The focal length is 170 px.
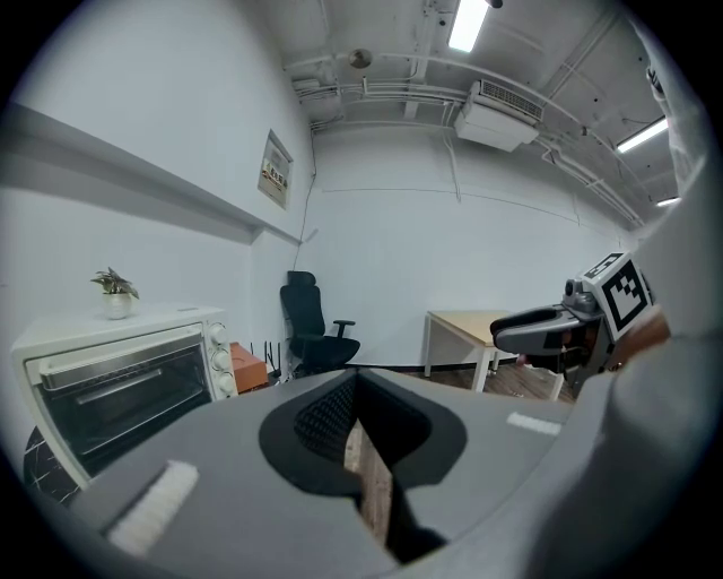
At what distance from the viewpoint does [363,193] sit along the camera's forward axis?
1.778 m

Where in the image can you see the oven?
[119,380]

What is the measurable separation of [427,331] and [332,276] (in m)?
1.220

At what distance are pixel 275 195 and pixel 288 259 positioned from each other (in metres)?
0.602

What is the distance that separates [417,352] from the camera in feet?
5.918

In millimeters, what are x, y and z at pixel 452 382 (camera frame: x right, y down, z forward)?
(1020, 1029, 1530)

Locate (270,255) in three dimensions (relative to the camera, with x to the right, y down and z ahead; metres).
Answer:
(-0.692, -0.252, 1.277)

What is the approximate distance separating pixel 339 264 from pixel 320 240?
34.6 centimetres

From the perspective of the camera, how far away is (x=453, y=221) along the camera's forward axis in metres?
1.709

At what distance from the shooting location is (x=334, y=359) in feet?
4.259

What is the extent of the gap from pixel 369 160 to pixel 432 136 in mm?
922

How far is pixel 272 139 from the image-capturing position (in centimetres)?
103.5

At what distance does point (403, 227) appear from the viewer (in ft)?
5.769

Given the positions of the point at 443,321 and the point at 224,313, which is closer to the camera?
the point at 224,313

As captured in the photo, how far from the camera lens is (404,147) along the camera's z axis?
170.8cm

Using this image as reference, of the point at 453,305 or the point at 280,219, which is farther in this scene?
the point at 453,305

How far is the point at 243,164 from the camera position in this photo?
2.546 feet

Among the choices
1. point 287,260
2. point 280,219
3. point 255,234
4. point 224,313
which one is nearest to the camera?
point 224,313
